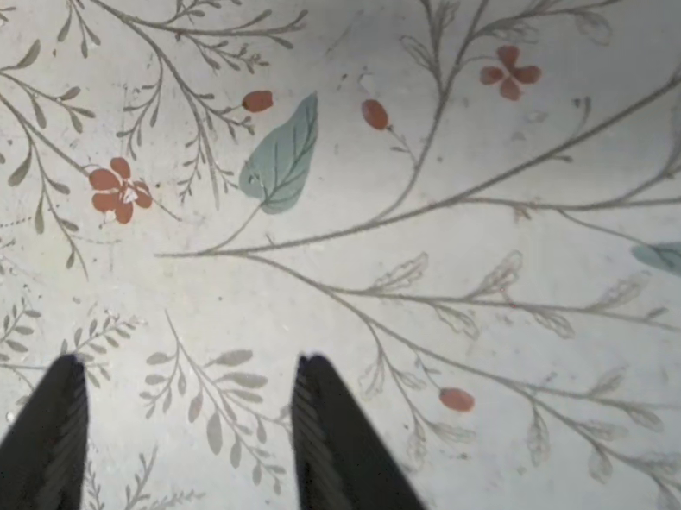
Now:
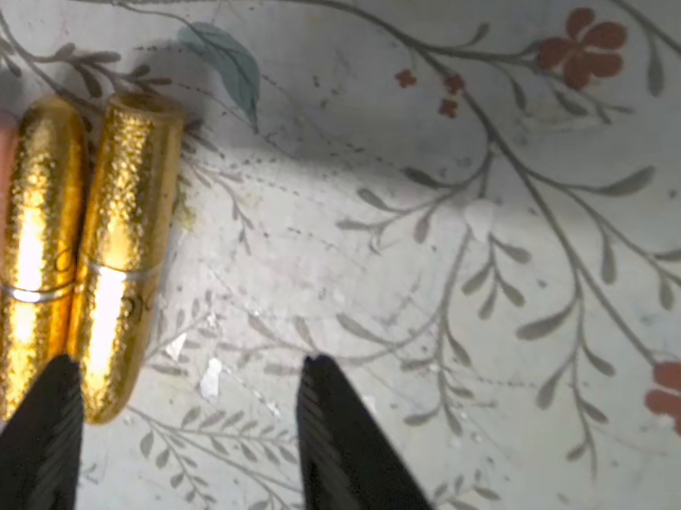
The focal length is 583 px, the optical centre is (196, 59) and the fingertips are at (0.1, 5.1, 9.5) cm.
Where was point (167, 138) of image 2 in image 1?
out of view
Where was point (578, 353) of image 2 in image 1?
[46, 184]
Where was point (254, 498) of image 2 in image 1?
out of view
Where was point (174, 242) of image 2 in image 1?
out of view
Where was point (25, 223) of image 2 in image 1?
out of view
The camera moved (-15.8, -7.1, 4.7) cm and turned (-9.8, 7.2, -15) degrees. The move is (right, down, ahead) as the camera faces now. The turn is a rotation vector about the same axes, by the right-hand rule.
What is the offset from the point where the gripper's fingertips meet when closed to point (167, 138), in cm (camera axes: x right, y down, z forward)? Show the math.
Same point in image 1: out of view, so can't triangulate
Depth by eye ≈ 12.7 cm
Right of the camera = (x − centre x) × depth ÷ focal length = (167 − 196) × 12.7 ÷ 583 = -0.6 cm
Down from the camera = (y − centre y) × depth ÷ focal length = (138 − 59) × 12.7 ÷ 583 = 1.7 cm
From the fingertips = (right, down, depth) − fingertips = (-0.6, 1.7, 12.7) − (0.1, 5.1, 9.5) = (-0.7, -3.4, 3.2) cm
Between the fingers? no
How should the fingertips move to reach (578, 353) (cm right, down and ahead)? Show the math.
Same point in image 1: (46, 184)
Lens distortion: small
With the camera's turn undone = (46, 184) rotated by (9.8, -7.2, 15) degrees = (-47, 33)
Parallax in x = -47 − 578 = -625 px
Pixels from centre = -47 − 196 = -243 px
Depth = (focal length × move right − pixels from centre × move ahead) ÷ parallax = (583 × (-15.8) − (-243) × 4.7) ÷ (-625) = (-9211.4 − (-1142.1)) ÷ (-625) = -8069.3 ÷ (-625) = 12.9 cm
Right of the camera ≈ 8.5 cm
Down from the camera ≈ 6.1 cm
From the fingertips = (right, down, depth) − fingertips = (8.5, 6.1, 12.9) − (0.1, 5.1, 9.5) = (8.4, 1.0, 3.4) cm
Between the fingers? no
